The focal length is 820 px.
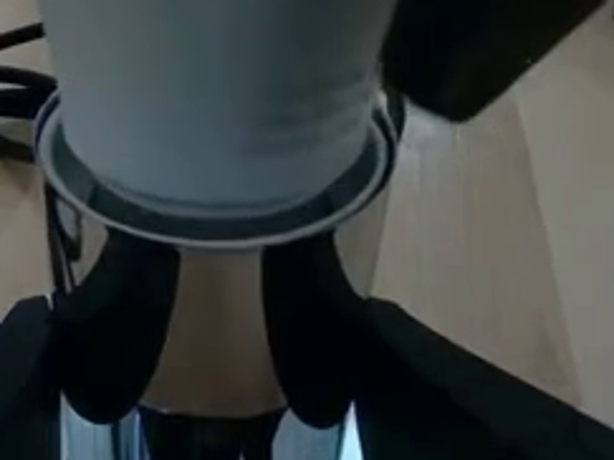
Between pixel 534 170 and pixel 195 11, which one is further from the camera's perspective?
pixel 534 170

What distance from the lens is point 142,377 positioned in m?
0.089

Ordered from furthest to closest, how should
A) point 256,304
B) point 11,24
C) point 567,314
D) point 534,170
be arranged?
point 11,24, point 534,170, point 567,314, point 256,304

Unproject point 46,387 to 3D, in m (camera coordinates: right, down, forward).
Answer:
(-0.028, 0.017, 0.085)

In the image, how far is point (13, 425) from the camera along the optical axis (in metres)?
0.072

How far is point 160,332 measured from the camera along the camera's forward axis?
84 millimetres

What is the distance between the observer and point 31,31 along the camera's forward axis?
10.48 inches

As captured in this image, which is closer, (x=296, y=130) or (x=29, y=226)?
(x=296, y=130)

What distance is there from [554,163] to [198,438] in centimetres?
17.0

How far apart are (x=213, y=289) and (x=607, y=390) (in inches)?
4.56

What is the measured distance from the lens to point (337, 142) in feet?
0.256

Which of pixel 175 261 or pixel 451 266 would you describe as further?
pixel 451 266

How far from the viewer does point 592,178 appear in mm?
235

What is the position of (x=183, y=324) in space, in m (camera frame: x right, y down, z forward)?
(-0.013, 0.010, 0.084)

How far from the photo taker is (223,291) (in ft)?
0.266

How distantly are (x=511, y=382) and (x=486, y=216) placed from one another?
132 mm

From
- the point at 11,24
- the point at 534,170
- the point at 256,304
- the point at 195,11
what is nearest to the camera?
the point at 195,11

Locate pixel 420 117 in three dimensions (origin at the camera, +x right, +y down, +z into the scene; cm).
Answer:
(3.2, -3.4, 25.5)

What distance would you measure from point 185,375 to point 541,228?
14.4 centimetres

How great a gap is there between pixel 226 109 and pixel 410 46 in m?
0.018

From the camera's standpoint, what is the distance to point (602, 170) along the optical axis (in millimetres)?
237

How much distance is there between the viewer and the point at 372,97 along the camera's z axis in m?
0.079
